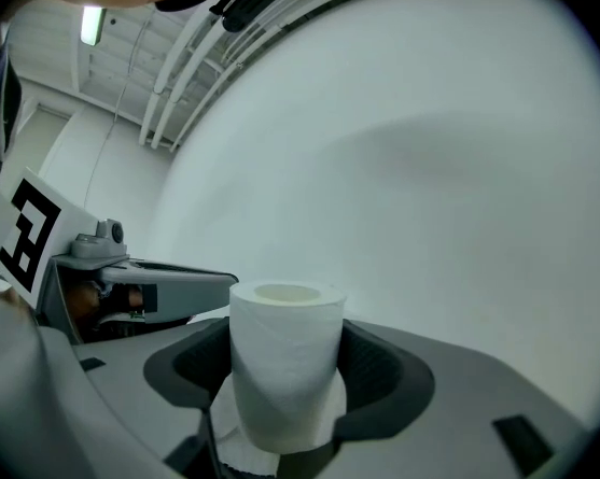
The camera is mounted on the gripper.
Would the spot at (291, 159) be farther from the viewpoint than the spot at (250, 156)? No
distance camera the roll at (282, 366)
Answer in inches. Around 3.0 in
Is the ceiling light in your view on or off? On
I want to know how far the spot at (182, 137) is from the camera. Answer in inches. Around 53.6 in
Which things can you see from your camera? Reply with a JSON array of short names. ["white roll", "black gripper fingers", "black-and-white square marker", "ceiling pipes", "ceiling light", "white wall"]
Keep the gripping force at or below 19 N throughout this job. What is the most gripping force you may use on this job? I may use at most 19 N of gripping force.
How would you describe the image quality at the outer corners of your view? Dark and distorted by the wide lens
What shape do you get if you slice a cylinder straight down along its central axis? A rectangle
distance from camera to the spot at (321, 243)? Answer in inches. Around 6.5 in
